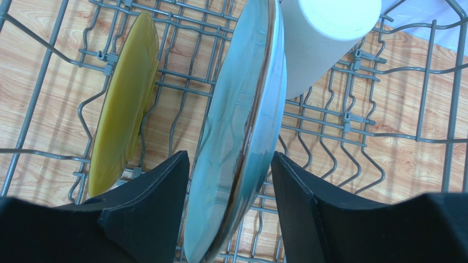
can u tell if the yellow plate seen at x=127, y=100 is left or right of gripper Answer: left
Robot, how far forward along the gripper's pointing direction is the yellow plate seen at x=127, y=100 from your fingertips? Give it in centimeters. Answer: 2.4
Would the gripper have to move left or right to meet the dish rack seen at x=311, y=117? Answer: right
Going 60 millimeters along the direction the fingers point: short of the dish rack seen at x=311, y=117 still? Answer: Yes.
